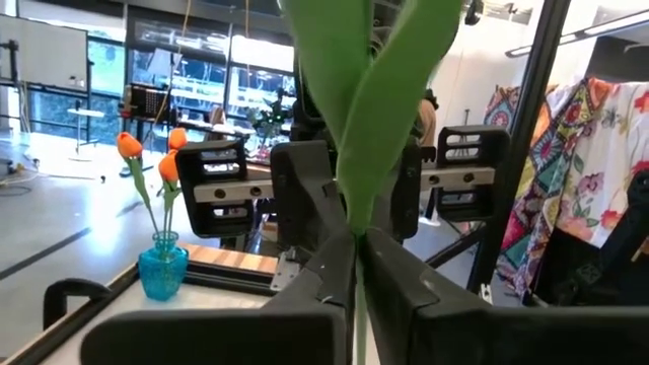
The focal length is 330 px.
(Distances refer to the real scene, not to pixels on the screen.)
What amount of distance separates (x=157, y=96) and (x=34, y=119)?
6.236 ft

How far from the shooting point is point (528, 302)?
265.0 cm

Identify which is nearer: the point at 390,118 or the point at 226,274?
the point at 390,118

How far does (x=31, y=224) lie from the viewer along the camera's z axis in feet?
8.347

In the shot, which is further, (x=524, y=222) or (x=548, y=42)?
(x=524, y=222)

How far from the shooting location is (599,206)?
83.99 inches

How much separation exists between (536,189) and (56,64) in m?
5.723

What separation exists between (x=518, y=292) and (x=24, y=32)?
621.0 centimetres

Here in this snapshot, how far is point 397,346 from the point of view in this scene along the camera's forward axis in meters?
0.068

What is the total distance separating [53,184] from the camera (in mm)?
3457

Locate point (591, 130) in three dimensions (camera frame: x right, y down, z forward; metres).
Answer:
(1.824, -0.384, 2.246)

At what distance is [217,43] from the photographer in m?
4.496

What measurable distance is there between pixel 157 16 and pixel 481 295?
5.227 meters

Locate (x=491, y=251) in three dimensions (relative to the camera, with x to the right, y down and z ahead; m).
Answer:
(0.336, 0.136, 0.671)

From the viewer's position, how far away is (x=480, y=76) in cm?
442.5

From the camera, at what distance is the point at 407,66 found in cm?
7.5

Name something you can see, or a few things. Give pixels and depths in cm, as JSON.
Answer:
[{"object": "green stem", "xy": [357, 152], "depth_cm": 8.6}]

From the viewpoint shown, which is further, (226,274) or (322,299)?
(226,274)
